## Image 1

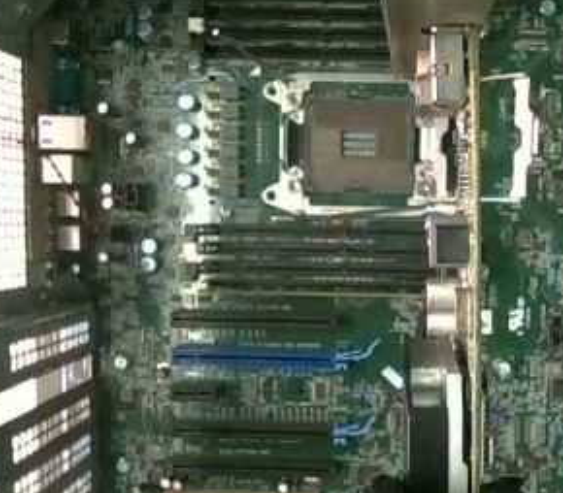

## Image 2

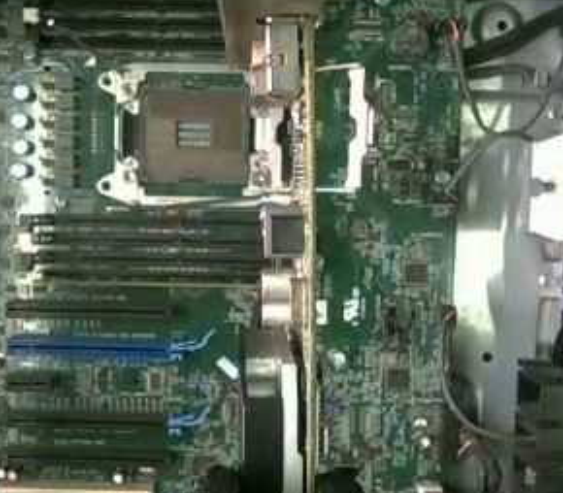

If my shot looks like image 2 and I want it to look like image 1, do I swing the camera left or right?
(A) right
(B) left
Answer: B
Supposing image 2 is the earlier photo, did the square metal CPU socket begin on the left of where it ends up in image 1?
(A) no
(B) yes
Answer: B
